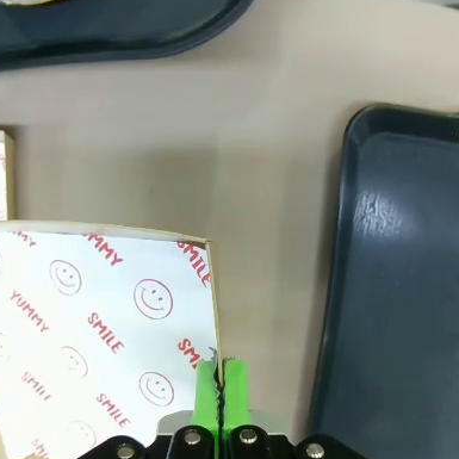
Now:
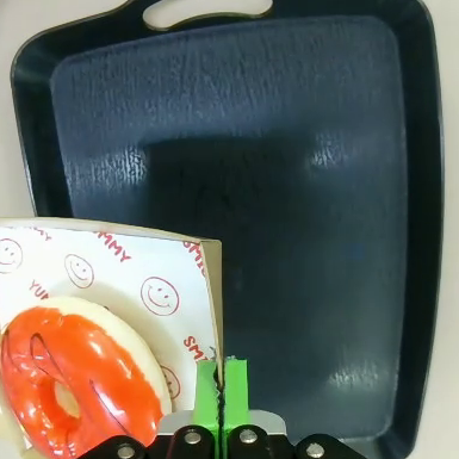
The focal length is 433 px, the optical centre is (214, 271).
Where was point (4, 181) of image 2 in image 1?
[275, 228]
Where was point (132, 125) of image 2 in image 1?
[423, 212]
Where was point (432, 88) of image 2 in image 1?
out of view
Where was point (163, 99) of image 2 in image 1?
[451, 197]
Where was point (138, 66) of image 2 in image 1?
[439, 163]
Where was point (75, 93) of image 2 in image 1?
[382, 168]
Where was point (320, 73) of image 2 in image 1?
out of view
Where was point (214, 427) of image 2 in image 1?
on the gripper
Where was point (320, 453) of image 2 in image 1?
on the gripper
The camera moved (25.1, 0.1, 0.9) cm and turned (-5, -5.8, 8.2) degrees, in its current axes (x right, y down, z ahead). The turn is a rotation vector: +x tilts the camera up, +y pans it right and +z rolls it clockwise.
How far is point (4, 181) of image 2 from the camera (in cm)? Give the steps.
Match in image 1: (275, 228)
Lens distortion: too large to triangulate
Estimated depth ~ 32.5 cm
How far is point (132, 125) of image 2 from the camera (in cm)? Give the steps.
Match in image 1: (423, 212)
Lens distortion: too large to triangulate
Estimated depth ~ 29.0 cm
